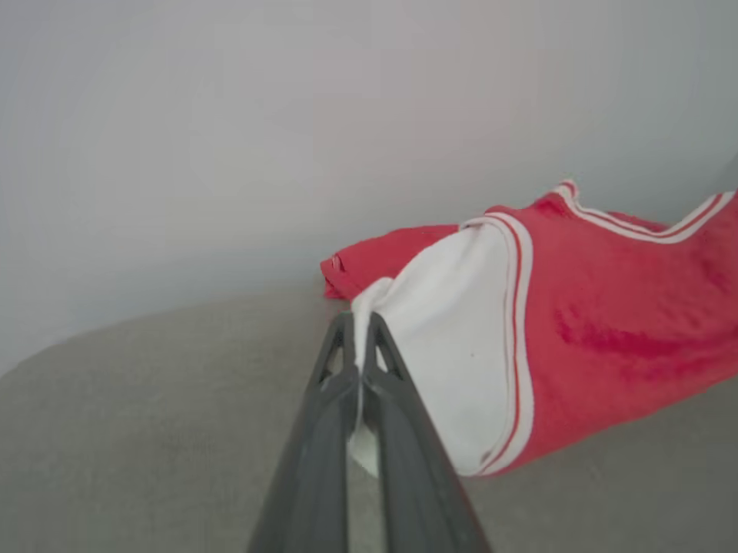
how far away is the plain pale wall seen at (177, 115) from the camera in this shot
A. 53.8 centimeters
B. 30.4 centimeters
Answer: B
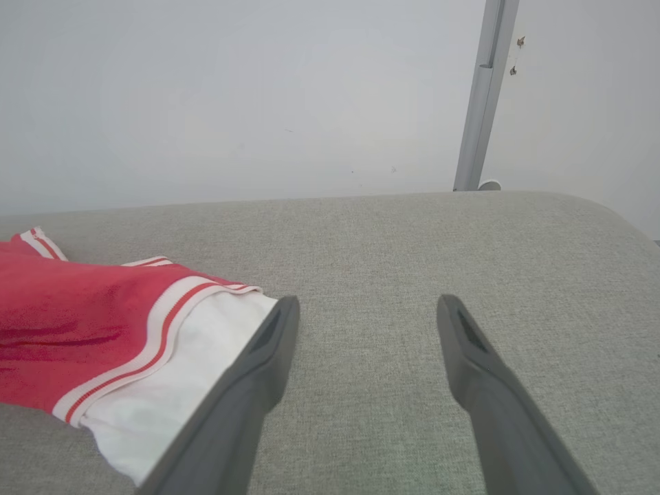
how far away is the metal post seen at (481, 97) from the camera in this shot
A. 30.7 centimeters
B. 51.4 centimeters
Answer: B
